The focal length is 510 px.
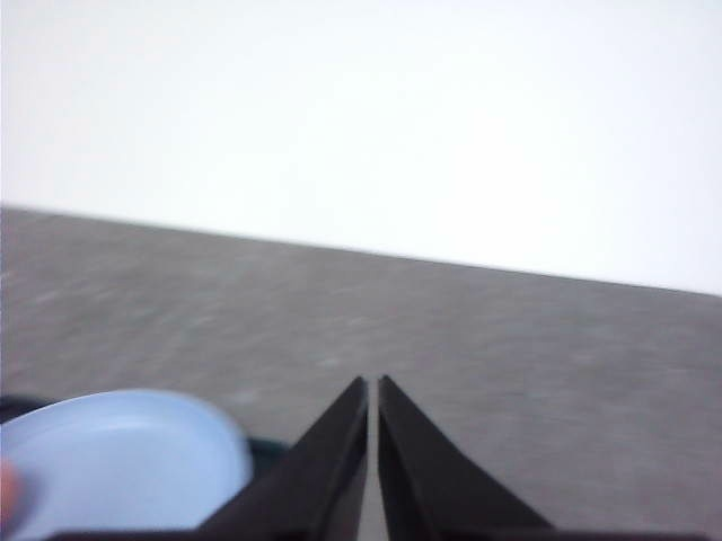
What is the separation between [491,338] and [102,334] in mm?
412

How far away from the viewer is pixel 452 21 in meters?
0.60

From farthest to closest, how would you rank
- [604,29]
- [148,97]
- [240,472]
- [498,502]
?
[148,97] > [604,29] > [240,472] > [498,502]

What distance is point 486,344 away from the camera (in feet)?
1.87

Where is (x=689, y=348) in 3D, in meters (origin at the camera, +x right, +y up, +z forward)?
(0.376, -0.094, 0.604)

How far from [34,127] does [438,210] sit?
57.5 cm

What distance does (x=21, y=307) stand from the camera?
0.54 meters

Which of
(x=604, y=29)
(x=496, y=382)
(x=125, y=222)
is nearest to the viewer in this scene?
(x=496, y=382)

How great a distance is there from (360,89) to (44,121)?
442 mm

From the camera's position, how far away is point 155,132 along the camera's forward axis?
70.1cm

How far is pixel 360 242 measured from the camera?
748 mm

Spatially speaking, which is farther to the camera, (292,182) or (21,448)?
(292,182)

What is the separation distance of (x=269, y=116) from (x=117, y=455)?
456 mm

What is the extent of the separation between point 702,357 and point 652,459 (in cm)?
21.6

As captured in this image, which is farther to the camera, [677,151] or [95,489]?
[677,151]

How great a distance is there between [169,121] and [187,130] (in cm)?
2.6

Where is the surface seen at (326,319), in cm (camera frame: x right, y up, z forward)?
(-5.0, -5.7, 58.1)

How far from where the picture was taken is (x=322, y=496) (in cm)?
7.3

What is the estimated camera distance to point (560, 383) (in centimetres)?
52.0

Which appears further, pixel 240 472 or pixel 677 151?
pixel 677 151

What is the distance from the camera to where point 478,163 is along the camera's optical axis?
679 mm

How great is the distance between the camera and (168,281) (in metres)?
0.62

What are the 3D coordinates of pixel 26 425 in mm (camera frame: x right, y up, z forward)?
(-249, -113, 370)
